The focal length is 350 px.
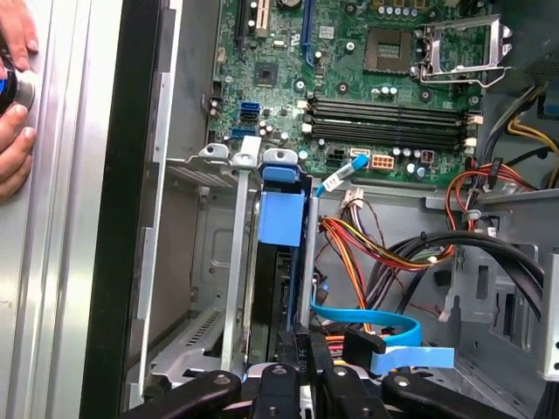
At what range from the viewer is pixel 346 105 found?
31.0cm

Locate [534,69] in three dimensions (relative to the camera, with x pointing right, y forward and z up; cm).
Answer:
(20.1, 27.0, 11.4)

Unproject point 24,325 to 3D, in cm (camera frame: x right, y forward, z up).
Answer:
(-25.5, 34.1, -11.1)

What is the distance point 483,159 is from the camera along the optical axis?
0.300 meters

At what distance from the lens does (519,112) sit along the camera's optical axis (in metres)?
0.291

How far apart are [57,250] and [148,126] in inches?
9.92

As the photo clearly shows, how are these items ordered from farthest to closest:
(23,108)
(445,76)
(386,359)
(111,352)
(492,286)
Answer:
(23,108) → (445,76) → (492,286) → (111,352) → (386,359)

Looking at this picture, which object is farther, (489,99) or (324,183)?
(489,99)

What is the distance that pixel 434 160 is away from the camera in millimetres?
309

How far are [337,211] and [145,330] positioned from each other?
0.204m

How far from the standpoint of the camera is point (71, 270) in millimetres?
341

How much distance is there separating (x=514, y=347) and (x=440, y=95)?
21.4 centimetres

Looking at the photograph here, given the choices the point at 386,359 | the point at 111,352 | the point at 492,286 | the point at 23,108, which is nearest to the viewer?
the point at 386,359

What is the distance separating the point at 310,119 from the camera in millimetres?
298

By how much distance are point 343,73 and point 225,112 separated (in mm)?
113

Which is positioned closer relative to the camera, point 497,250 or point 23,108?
point 497,250

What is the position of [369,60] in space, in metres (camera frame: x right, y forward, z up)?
(0.082, 0.312, 0.140)

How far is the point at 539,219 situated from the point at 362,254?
0.456 feet

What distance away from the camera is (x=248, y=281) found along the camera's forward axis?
18.0cm

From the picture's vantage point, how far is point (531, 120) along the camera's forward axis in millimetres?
315

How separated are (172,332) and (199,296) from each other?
0.259 feet

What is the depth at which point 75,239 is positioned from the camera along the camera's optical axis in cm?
34.1

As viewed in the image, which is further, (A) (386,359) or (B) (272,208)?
(B) (272,208)
